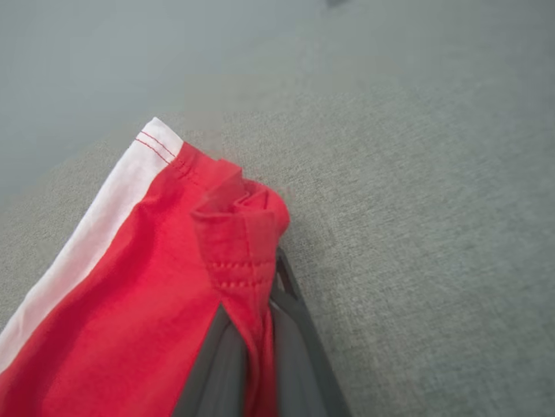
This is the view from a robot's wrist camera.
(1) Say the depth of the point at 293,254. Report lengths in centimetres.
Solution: 12.4 cm
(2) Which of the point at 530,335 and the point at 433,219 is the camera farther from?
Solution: the point at 433,219
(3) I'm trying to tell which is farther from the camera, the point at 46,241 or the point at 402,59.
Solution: the point at 46,241
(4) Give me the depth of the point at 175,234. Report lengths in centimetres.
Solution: 14.4 cm
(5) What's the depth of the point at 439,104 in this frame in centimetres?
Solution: 14.4 cm
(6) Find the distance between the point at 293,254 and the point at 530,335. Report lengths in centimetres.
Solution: 8.1 cm
